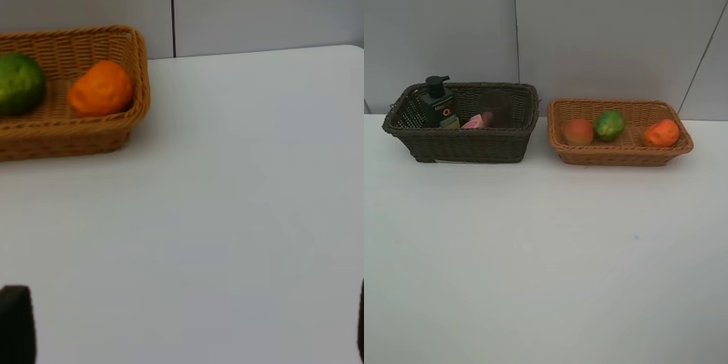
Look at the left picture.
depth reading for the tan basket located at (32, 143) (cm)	51.7
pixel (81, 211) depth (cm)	49.6
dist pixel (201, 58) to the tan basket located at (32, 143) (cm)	30.0
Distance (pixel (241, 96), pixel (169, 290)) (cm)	30.9
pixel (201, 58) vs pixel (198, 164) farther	pixel (201, 58)
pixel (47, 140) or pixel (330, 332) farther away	pixel (47, 140)
